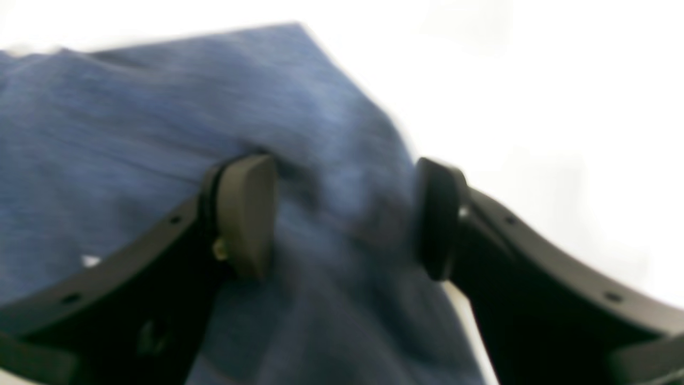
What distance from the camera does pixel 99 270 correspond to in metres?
0.059

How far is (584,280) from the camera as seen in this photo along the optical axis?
0.178ft

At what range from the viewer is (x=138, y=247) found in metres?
0.066

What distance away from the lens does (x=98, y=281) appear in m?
0.056

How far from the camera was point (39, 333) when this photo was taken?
0.044 m

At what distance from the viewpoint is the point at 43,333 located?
44 millimetres

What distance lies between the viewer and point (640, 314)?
0.152 ft

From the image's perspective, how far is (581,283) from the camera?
0.054m

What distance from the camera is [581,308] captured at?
0.051 m
